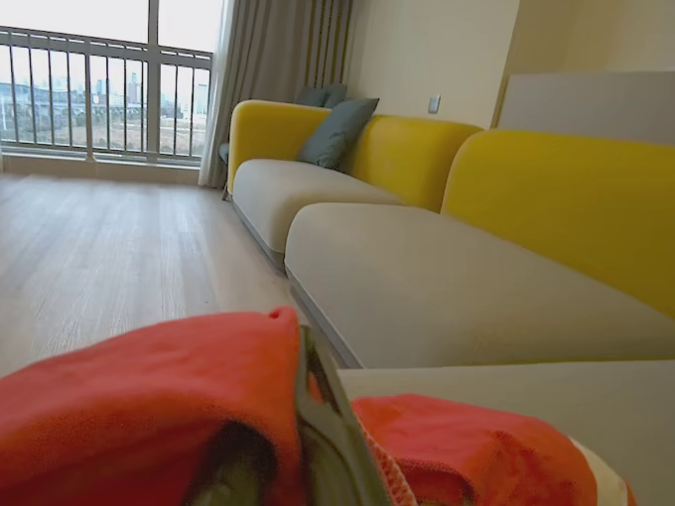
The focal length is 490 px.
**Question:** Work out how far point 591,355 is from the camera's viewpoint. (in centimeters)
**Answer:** 88.6

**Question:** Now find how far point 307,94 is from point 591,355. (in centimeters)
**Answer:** 329.8

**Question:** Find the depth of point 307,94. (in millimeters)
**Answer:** 3798

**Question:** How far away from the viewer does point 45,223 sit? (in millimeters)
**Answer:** 2298

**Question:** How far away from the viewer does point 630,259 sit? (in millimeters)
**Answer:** 1220

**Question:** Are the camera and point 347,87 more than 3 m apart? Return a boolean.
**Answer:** True

